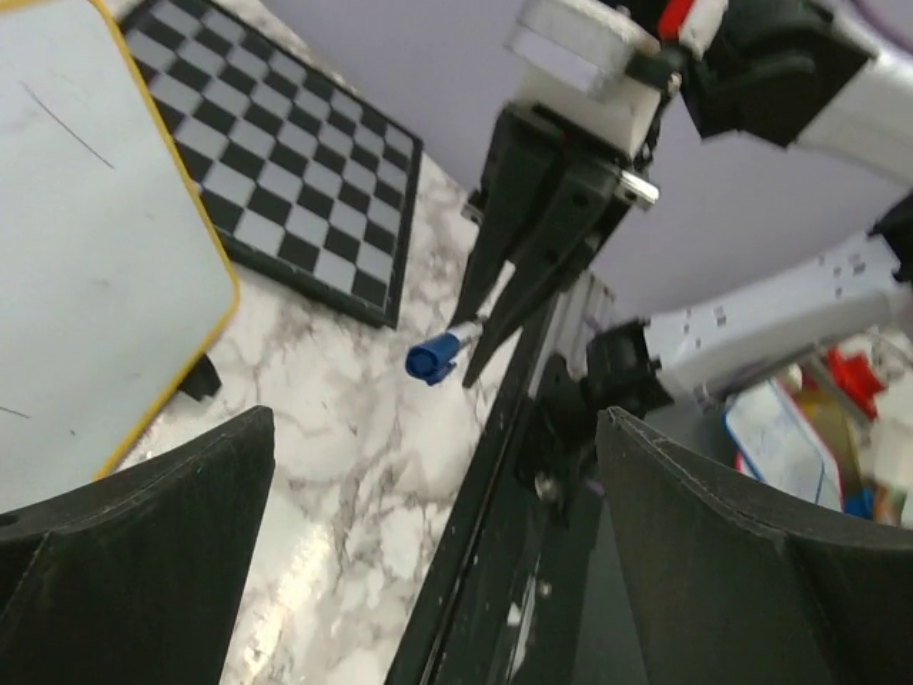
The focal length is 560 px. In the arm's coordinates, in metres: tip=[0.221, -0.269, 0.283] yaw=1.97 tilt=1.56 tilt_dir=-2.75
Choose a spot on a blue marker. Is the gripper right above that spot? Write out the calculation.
Blue marker: at (430, 360)
Spot straight below the gripper: (182, 623)
Error right in the image ≈ 0.007 m
Error up in the image ≈ 0.034 m
Image right, in the arm's axes = (cos(yaw), sin(yaw)) = (cos(1.97), sin(1.97)) = (-0.389, 0.921)
Image up, in the arm's axes = (-sin(yaw), cos(yaw)) = (-0.921, -0.389)
Move = error right · image right + error up · image up = 0.007 · (-0.389, 0.921) + 0.034 · (-0.921, -0.389) = (-0.034, -0.007) m
New position = tip + move = (0.221, -0.269) + (-0.034, -0.007) = (0.187, -0.276) m
Distance to move = √((-0.034)² + (-0.007)²) = 0.035 m
Lined up (within 0.02 m)? 0.035 ≥ 0.02, so no
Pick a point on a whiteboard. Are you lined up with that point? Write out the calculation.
Whiteboard: at (119, 286)
Spot straight below the gripper: (182, 623)
Error right in the image ≈ -0.100 m
Error up in the image ≈ 0.146 m
Image right, in the arm's axes = (cos(yaw), sin(yaw)) = (cos(1.97), sin(1.97)) = (-0.389, 0.921)
Image up, in the arm's axes = (-sin(yaw), cos(yaw)) = (-0.921, -0.389)
Move = error right · image right + error up · image up = -0.100 · (-0.389, 0.921) + 0.146 · (-0.921, -0.389) = (-0.096, -0.149) m
New position = tip + move = (0.221, -0.269) + (-0.096, -0.149) = (0.125, -0.418) m
Distance to move = √((-0.096)² + (-0.149)²) = 0.177 m
Lined up (within 0.02 m)? 0.177 ≥ 0.02, so no
